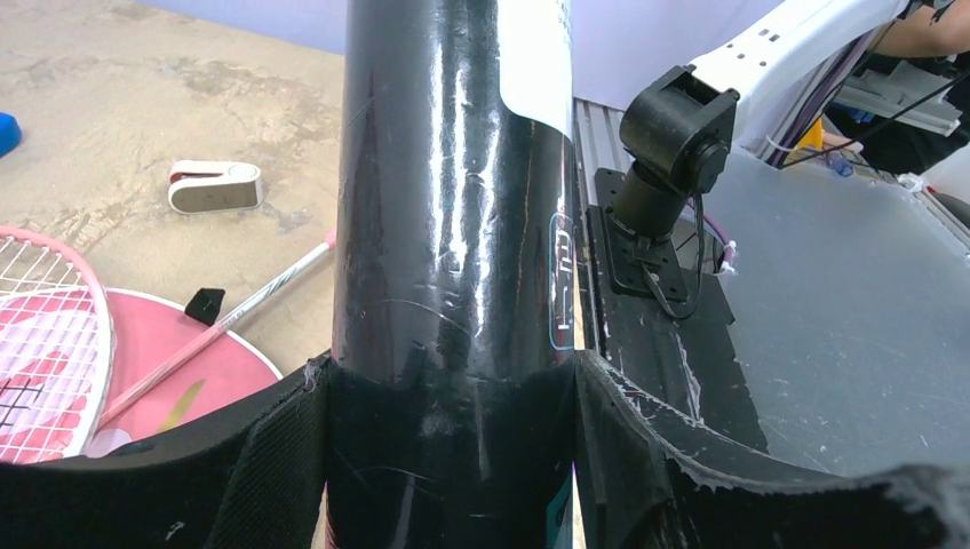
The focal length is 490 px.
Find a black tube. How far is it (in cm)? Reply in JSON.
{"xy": [453, 395], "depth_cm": 10.2}
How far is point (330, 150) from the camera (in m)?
0.48
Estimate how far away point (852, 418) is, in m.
0.38
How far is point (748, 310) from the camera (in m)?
0.45
